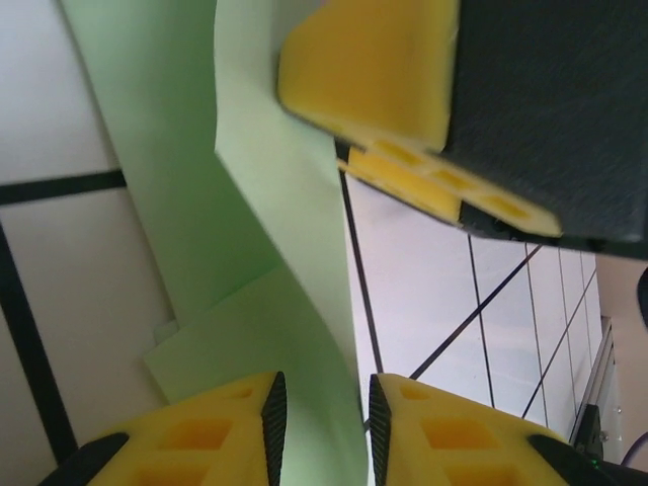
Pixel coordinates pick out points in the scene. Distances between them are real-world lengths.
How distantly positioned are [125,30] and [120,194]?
0.037m

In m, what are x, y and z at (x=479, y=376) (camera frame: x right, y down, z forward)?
(0.089, 0.074, 0.225)

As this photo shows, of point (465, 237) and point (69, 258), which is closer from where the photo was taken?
point (69, 258)

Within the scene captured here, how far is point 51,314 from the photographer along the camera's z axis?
0.248 feet

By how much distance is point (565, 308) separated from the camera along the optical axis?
15.16 inches

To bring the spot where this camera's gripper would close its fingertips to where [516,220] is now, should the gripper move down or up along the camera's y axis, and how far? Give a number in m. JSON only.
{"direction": "up", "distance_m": 0.040}

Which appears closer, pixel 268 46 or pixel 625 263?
pixel 268 46

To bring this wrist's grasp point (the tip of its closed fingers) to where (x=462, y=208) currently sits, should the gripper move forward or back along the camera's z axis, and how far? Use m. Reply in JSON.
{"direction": "forward", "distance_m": 0.034}

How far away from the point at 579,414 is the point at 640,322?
0.858 ft

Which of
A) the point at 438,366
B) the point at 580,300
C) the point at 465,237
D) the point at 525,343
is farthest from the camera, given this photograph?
the point at 580,300

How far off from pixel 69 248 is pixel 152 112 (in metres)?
0.035

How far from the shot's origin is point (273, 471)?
0.083 metres

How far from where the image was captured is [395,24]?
0.062m

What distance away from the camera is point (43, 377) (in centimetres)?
7.4

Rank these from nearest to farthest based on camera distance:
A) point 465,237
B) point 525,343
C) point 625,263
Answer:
point 465,237 → point 525,343 → point 625,263

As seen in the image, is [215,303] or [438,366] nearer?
[215,303]

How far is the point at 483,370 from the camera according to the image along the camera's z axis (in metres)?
0.231

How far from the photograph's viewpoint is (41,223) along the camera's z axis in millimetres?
75

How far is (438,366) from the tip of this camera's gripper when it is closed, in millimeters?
113

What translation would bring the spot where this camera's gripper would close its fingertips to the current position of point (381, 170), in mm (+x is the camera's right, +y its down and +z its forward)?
(17, -57, 31)

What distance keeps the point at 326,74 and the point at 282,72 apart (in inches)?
0.65

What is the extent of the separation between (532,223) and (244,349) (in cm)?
7.6

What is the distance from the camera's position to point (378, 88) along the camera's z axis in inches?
2.56

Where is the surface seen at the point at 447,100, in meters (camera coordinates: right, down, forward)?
(0.018, -0.021, 0.058)

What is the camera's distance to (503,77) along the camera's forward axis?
57 mm

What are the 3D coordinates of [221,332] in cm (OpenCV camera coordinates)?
(-2.6, 2.2, 10.2)

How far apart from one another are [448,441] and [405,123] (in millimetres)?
56
